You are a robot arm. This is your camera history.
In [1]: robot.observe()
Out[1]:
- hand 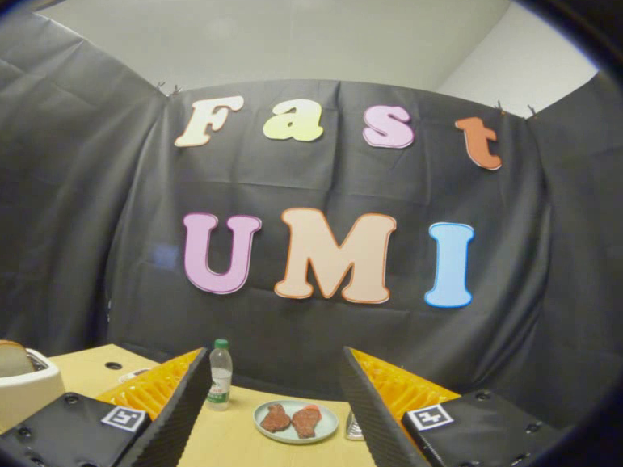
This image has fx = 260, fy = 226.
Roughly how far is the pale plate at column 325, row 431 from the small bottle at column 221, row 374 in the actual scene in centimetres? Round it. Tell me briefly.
Looks like 29cm.
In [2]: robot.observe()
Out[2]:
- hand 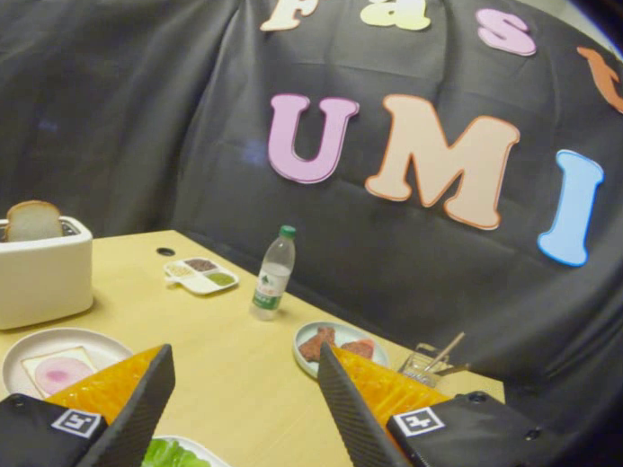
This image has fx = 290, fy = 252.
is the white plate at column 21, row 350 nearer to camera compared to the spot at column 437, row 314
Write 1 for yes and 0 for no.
1
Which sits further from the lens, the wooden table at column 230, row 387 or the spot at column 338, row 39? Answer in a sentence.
My answer is the spot at column 338, row 39.
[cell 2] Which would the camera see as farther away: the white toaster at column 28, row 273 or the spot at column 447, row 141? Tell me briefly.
Farther: the spot at column 447, row 141
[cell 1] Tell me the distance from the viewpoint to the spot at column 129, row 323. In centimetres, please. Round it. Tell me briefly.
Depth: 79cm.
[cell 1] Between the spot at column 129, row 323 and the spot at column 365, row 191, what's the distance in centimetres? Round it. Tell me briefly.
Close to 104cm.
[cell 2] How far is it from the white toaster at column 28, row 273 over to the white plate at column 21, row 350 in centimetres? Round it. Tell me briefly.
Around 13cm, point to point.
